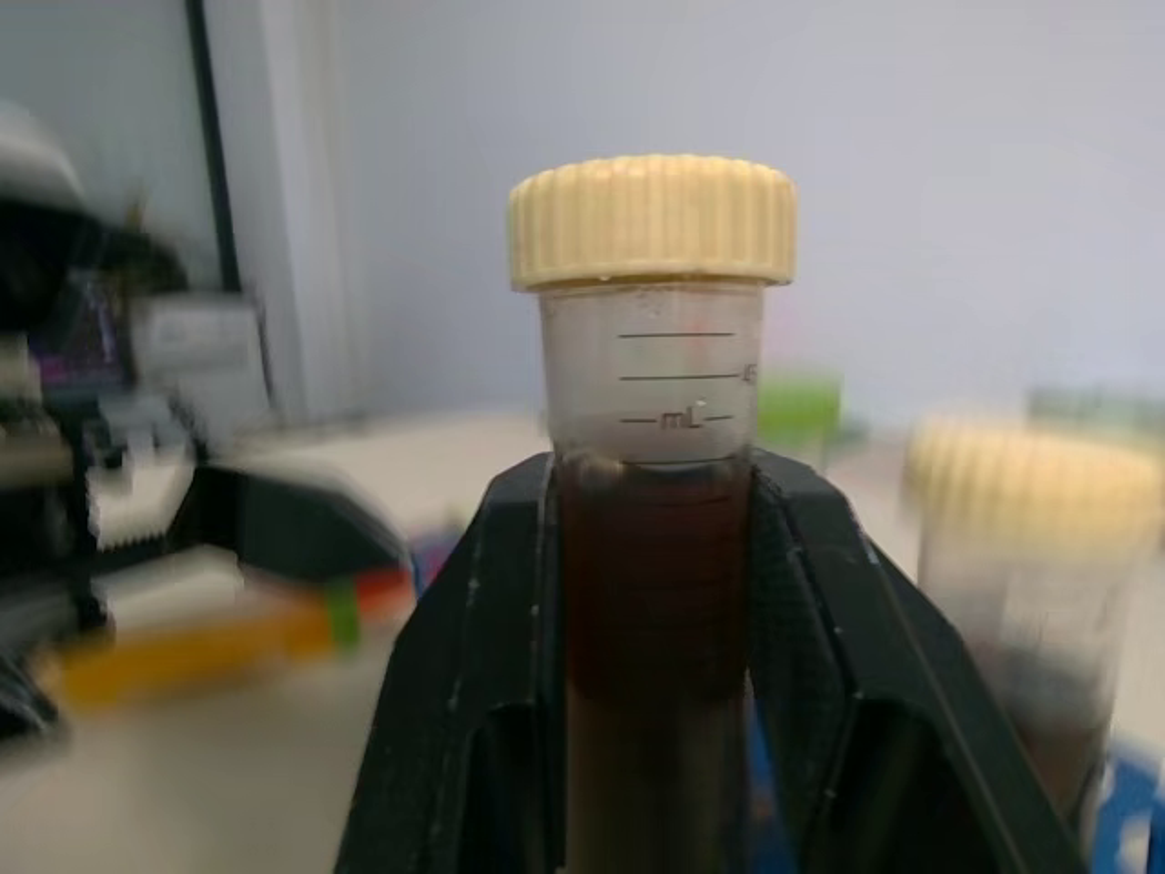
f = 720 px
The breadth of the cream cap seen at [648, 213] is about 1.1cm.
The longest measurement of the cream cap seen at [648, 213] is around 3.1cm.
